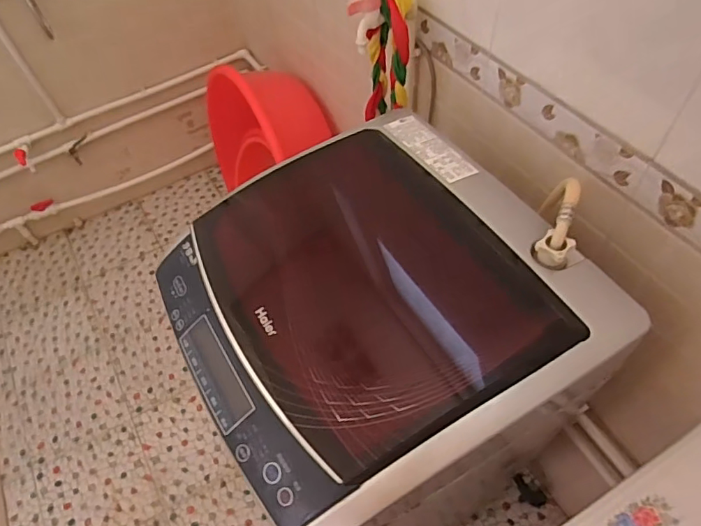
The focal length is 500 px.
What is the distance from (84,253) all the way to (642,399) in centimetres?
185.1

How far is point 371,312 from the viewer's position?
3.315 ft

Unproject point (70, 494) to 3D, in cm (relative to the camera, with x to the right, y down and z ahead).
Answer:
(-78.9, 65.4, 133.4)

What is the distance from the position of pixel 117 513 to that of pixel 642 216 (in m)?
1.415

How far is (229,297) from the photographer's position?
65.4cm

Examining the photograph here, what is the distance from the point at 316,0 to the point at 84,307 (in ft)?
4.114

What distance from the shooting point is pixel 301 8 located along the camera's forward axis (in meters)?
1.378

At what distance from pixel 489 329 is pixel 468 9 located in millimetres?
507

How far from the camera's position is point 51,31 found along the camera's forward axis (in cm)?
146.3

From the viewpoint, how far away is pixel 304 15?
4.500 feet

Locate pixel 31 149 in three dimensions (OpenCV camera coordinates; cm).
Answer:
(-106.1, -37.6, 164.6)

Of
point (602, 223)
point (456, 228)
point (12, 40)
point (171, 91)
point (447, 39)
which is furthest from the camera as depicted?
point (171, 91)

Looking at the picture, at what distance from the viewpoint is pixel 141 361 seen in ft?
5.241

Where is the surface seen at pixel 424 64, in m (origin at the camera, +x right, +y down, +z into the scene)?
(0.139, -0.374, 0.997)

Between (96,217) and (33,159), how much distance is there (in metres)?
0.382

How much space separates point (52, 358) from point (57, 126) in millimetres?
770

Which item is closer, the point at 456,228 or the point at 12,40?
the point at 456,228

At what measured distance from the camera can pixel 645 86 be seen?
64.4 centimetres

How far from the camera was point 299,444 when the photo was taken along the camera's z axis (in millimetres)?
541

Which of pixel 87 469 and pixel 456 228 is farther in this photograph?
pixel 87 469

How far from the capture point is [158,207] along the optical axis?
204.2 centimetres

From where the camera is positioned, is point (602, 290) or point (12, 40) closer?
point (602, 290)

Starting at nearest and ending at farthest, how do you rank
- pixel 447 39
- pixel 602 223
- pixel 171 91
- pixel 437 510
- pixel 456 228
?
pixel 456 228 → pixel 602 223 → pixel 447 39 → pixel 437 510 → pixel 171 91
